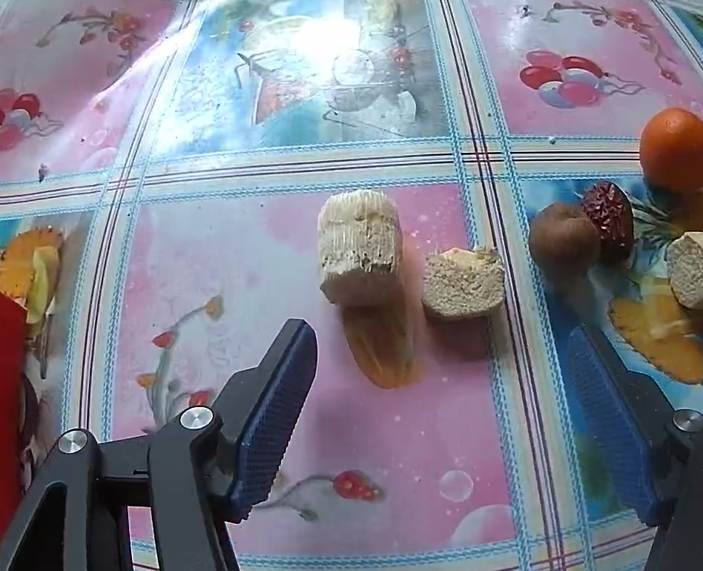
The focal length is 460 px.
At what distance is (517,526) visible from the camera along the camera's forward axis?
0.115 meters

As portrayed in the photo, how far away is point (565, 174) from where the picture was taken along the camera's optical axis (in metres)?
0.160

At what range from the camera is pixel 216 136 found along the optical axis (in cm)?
18.2

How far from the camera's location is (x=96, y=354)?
0.487ft

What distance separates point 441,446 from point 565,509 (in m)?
0.043

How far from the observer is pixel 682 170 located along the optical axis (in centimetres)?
13.7

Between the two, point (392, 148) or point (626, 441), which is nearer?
point (626, 441)

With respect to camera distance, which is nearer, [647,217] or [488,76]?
[647,217]

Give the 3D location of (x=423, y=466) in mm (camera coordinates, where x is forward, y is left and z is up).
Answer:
(126, -19, -54)

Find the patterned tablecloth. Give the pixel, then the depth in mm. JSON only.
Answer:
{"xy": [372, 434], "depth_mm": 132}

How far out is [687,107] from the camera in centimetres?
17.0

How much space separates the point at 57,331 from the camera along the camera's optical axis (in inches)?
6.03

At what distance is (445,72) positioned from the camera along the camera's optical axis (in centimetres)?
18.6

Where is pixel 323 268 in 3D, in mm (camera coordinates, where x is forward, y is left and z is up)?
(133, 8, 5)

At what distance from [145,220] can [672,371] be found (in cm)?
20.3

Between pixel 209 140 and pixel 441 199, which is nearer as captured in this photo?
pixel 441 199

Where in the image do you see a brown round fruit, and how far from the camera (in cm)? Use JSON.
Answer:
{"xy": [563, 234], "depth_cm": 12.8}

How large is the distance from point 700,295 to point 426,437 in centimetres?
10.4

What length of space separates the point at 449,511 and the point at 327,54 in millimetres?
195
